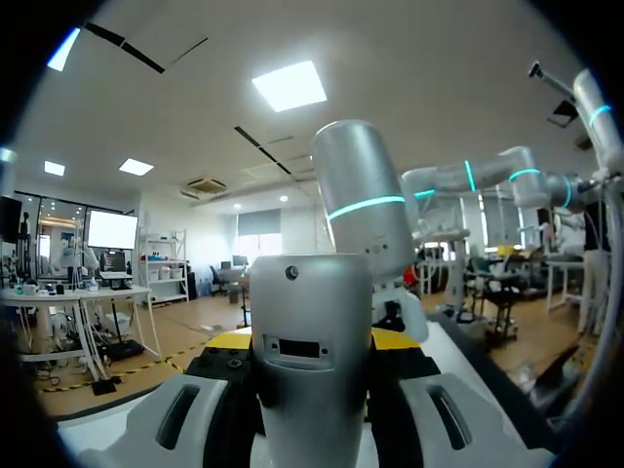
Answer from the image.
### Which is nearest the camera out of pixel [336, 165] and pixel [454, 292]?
pixel [336, 165]

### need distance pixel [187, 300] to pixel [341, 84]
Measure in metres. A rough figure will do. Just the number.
5.2

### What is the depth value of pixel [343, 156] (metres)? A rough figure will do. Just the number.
0.2

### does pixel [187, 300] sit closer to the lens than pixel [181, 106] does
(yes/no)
No.

